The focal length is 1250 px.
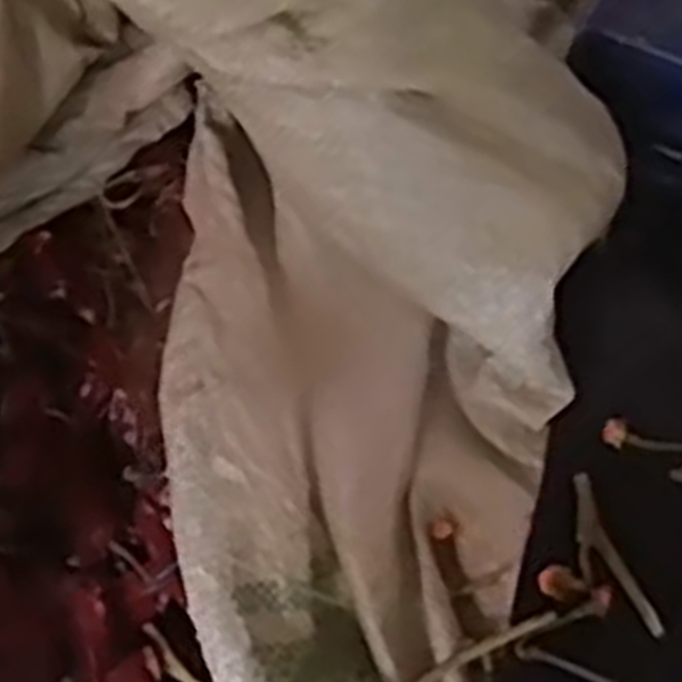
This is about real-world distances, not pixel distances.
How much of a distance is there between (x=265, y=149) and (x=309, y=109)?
0.028 meters

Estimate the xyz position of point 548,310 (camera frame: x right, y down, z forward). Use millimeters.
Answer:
(76, -12, 466)

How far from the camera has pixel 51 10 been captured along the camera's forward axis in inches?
19.59

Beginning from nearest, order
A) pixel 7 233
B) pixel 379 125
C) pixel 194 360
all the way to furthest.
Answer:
pixel 379 125, pixel 194 360, pixel 7 233

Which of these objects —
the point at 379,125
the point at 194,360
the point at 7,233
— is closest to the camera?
the point at 379,125

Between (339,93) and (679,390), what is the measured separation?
183 millimetres

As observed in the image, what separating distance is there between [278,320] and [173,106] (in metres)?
0.117

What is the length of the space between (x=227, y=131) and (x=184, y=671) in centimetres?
22.4

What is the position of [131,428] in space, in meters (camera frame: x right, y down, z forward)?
(-0.094, 0.039, 0.559)

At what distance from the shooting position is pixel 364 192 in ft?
1.489

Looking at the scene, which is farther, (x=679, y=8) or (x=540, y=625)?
(x=679, y=8)

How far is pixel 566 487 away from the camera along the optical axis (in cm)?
48.7

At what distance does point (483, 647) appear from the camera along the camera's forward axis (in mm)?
486

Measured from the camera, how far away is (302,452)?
1.605 feet

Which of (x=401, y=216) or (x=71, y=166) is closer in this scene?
(x=401, y=216)

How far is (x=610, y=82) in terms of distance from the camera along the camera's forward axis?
57.9cm

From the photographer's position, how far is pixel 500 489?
493 millimetres

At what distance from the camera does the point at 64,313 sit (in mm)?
568

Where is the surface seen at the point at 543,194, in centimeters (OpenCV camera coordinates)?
(7.6, -5.6, 47.4)

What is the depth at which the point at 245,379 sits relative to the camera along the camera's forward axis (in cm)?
48.5

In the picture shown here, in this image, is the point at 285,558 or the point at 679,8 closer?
the point at 285,558

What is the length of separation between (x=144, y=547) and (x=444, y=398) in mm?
140

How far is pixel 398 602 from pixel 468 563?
31mm
